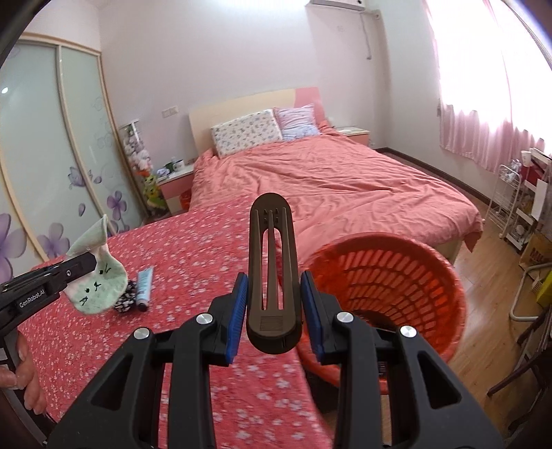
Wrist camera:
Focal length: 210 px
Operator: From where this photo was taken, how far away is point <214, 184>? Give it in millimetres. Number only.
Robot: 1381
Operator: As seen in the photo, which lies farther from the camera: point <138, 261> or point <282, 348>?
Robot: point <138, 261>
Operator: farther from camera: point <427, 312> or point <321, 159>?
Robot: point <321, 159>
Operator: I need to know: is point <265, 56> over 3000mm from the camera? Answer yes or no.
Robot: No
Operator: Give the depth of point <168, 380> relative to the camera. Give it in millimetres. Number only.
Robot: 182
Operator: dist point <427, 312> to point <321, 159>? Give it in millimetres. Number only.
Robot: 1348
